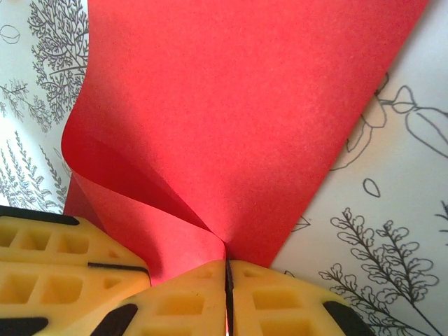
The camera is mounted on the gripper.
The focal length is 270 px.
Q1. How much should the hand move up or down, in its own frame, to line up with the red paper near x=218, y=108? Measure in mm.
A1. 55mm up

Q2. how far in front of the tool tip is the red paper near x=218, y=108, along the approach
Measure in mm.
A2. 5mm

